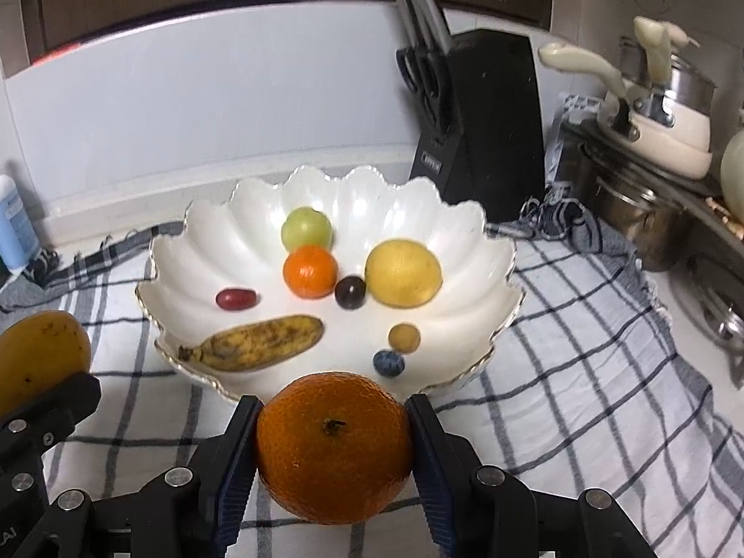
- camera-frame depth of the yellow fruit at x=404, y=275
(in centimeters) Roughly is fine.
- I'd say 28 cm.
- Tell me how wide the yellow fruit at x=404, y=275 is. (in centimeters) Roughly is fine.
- Approximately 6 cm.
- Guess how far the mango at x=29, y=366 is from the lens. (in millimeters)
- I'd say 110 mm.
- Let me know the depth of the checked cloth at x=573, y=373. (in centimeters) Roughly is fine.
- About 26 cm from the camera.
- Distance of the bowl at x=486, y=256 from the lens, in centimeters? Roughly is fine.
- Approximately 29 cm.
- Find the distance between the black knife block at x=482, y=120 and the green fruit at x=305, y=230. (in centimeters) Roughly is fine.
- The distance is about 21 cm.
